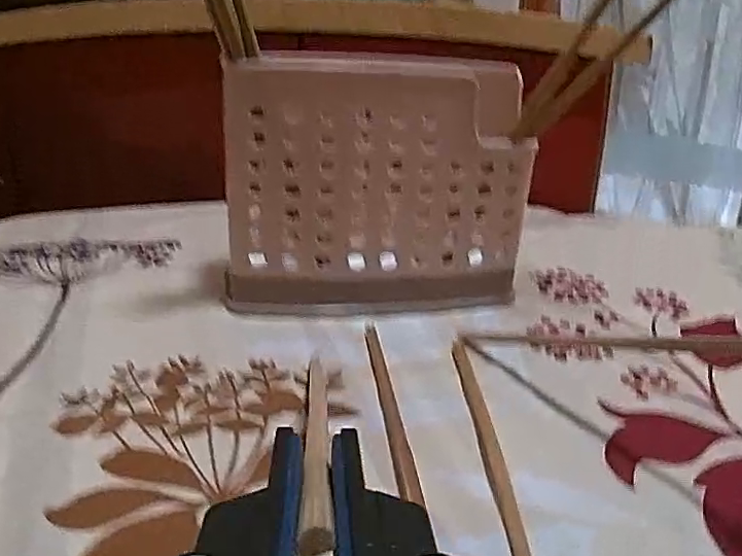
The range from the camera to the wooden chopstick at pixel <492, 457> is 10.0 inches.
The width across the pink perforated utensil basket at pixel <378, 183> works out to 7.1 inches.
